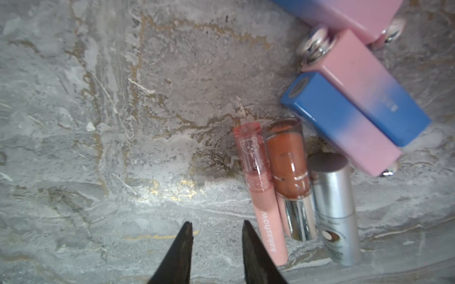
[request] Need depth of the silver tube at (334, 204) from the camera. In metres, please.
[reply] Close to 0.105m.
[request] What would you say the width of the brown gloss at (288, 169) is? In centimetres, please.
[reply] Around 2.3cm, I'd say.
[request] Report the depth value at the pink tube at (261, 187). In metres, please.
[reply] It's about 0.104m away.
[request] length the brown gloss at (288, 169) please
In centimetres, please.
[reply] That's around 8.3cm.
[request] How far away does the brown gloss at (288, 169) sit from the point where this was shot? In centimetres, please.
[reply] The depth is 9.8cm.
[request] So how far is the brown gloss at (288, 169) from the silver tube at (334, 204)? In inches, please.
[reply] Roughly 1.6in.
